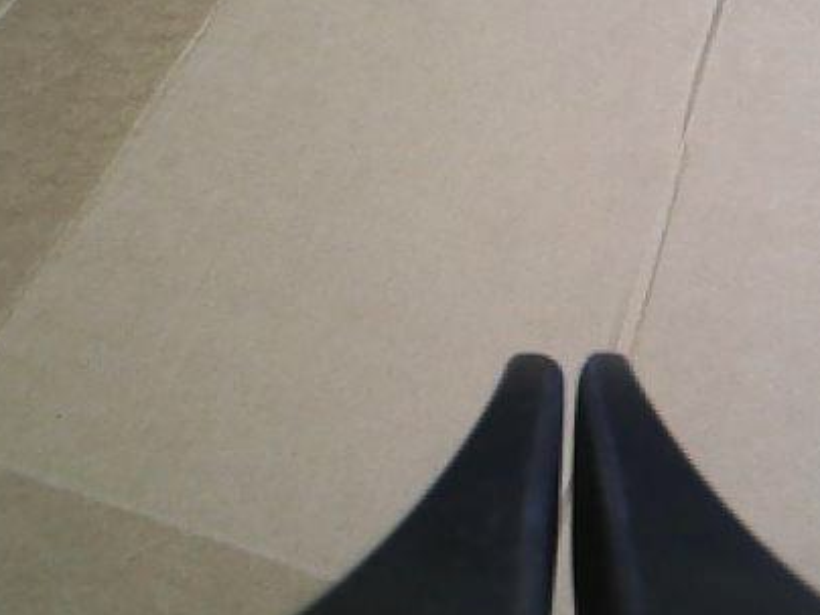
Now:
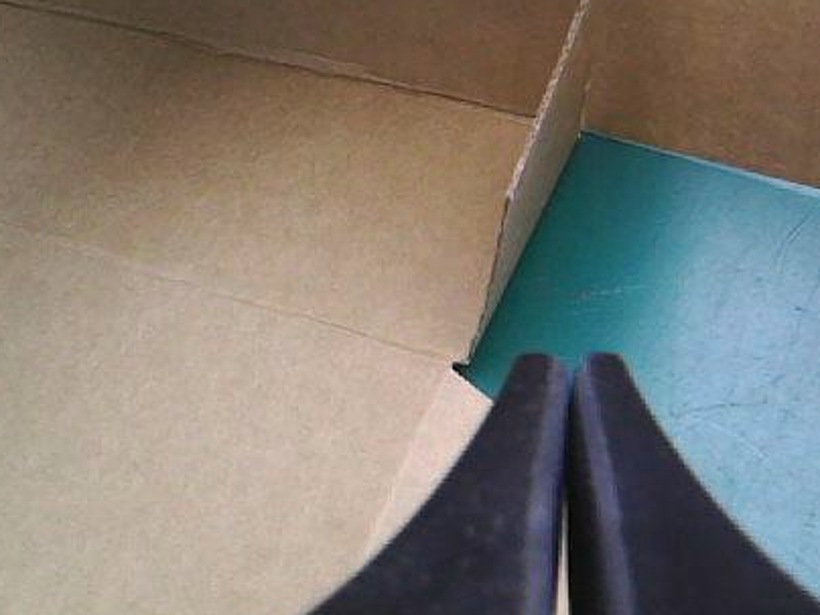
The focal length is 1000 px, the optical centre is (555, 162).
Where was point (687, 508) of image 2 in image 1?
on the gripper
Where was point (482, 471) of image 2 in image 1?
on the gripper
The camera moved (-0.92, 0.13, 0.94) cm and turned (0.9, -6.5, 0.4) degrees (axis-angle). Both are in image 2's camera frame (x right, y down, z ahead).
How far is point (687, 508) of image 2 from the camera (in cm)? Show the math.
Same point in image 1: it moves with the camera, so can't triangulate
Depth ≈ 8.5 cm
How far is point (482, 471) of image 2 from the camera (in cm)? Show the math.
Same point in image 1: it moves with the camera, so can't triangulate
Depth ≈ 9.0 cm
